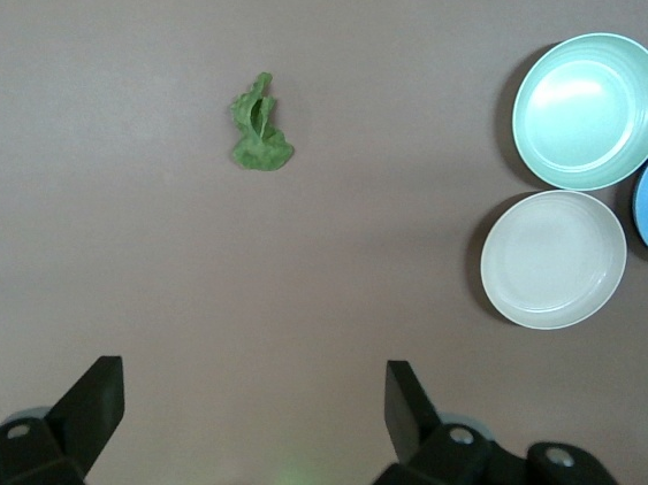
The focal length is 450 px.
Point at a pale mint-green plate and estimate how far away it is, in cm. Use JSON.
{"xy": [580, 114], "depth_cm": 58.5}
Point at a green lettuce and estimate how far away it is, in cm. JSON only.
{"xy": [262, 148], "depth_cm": 56.9}
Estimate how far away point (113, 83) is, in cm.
58.8
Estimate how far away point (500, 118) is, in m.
0.595
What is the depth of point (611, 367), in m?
0.657
